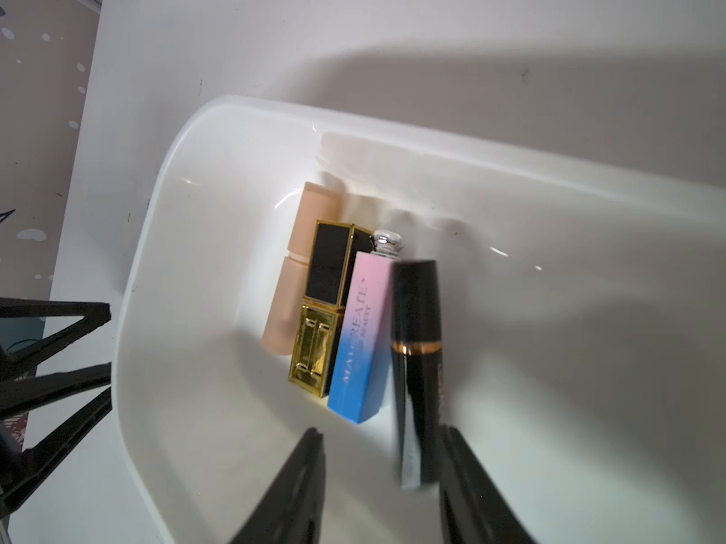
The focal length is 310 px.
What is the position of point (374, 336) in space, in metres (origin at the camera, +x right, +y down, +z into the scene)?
(0.005, 0.025, 0.126)

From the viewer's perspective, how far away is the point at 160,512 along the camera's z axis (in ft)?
0.428

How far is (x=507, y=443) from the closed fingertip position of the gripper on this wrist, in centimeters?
5.8

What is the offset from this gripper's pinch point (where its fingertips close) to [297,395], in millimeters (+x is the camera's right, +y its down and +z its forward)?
(-43, 17, 85)

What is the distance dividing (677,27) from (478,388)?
14.2 cm

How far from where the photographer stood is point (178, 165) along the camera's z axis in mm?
142

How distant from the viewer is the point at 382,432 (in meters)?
0.148

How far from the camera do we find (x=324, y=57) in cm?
19.1

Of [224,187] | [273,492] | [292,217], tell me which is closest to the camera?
[273,492]

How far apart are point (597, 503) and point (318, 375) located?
11.1 centimetres

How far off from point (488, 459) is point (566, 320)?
60 millimetres

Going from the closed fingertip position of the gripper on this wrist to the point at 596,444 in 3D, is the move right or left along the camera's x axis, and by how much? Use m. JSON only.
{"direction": "right", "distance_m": 0.076}

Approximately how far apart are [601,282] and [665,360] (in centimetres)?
2.9

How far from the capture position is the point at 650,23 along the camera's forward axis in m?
0.105

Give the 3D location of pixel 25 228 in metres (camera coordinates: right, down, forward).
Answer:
(-0.467, -0.057, 0.445)

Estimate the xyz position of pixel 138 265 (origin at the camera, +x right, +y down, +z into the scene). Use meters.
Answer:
(-0.104, -0.003, 0.147)

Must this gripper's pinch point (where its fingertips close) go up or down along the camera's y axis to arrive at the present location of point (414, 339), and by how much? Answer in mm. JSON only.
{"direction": "up", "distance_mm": 27}

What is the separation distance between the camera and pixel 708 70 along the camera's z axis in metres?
0.096

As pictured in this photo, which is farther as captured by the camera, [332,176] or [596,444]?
[332,176]

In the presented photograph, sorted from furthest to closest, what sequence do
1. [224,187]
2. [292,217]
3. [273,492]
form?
1. [292,217]
2. [224,187]
3. [273,492]

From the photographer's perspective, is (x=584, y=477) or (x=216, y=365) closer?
(x=584, y=477)

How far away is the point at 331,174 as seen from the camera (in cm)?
17.0

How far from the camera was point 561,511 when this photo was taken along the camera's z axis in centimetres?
10.7

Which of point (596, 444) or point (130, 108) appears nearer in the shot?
point (596, 444)

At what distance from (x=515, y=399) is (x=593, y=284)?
0.050 m

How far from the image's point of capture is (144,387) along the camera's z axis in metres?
0.158
